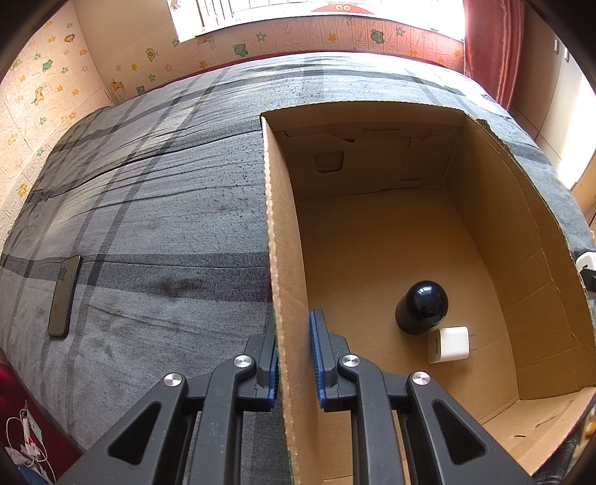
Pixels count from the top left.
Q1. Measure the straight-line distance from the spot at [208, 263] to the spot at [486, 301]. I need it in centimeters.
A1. approx. 29.5 centimeters

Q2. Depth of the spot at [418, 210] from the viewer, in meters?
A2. approx. 0.230 meters

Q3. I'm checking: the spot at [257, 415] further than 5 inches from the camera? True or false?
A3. true

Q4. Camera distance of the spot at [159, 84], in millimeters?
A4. approx. 897 millimeters

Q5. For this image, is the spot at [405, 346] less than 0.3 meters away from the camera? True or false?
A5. true

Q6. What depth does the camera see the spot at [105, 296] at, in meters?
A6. approx. 0.225 meters

